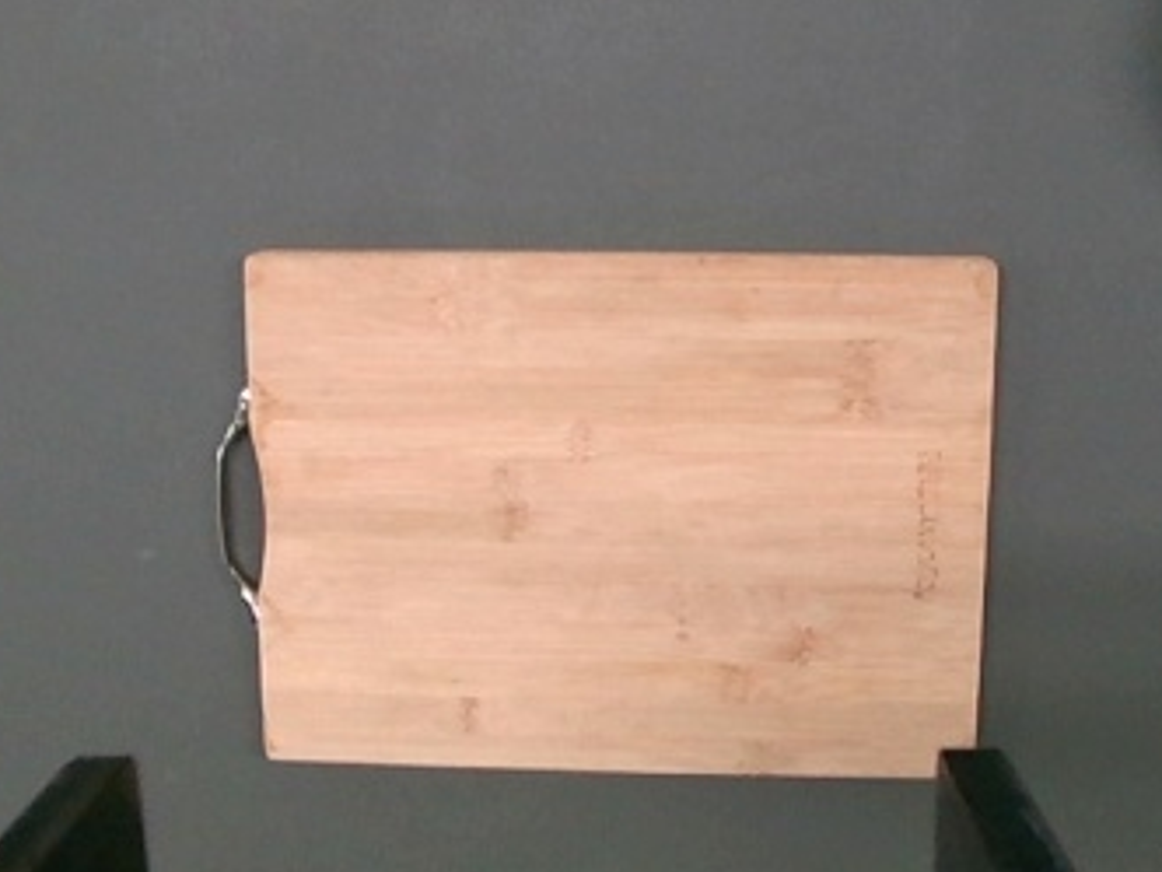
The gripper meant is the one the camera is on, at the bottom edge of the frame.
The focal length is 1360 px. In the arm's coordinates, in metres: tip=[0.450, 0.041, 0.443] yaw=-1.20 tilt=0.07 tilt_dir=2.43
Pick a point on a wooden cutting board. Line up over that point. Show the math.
Wooden cutting board: at (624, 513)
Spot straight below the gripper: (666, 348)
Offset right in the picture ≈ -0.020 m
Offset up in the picture ≈ -0.075 m
Picture right, in the arm's axes = (cos(yaw), sin(yaw)) = (cos(-1.20), sin(-1.20)) = (0.362, -0.932)
Picture up, in the arm's axes = (-sin(yaw), cos(yaw)) = (0.932, 0.362)
Move = offset right × picture right + offset up × picture up = -0.020 × (0.362, -0.932) + (-0.075) × (0.932, 0.362) = (-0.077, -0.009) m
Target = tip + move = (0.450, 0.041) + (-0.077, -0.009) = (0.373, 0.032) m
Length of the move = √((-0.077)² + (-0.009)²) = 0.078 m
Lined up before the move (within 0.02 m)? 0.078 ≥ 0.02, so no
